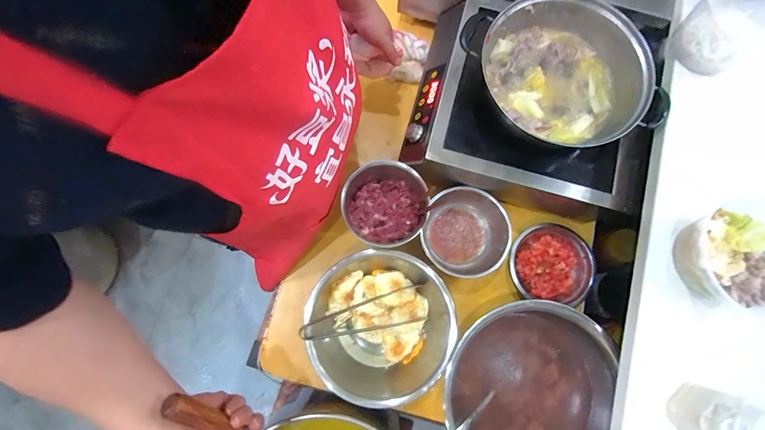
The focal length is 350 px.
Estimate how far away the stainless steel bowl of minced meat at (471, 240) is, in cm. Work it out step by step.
Edge pixels: (419, 235), (512, 235)
True size ~ 18.3 cm
Size in pixels = 512 - 419 = 93 px
Distance = focal length * true size / size in pixels = 350 * 18.3 / 93 = 68.9 cm
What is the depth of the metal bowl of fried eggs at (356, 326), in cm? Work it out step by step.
Edge pixels: (376, 249), (376, 408)
True size ~ 28.8 cm
Size in pixels = 408 - 249 = 159 px
Distance = focal length * true size / size in pixels = 350 * 28.8 / 159 = 63.4 cm
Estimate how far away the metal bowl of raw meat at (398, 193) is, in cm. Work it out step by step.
Edge pixels: (340, 205), (428, 205)
True size ~ 17.0 cm
Size in pixels = 428 - 340 = 88 px
Distance = focal length * true size / size in pixels = 350 * 17.0 / 88 = 67.6 cm
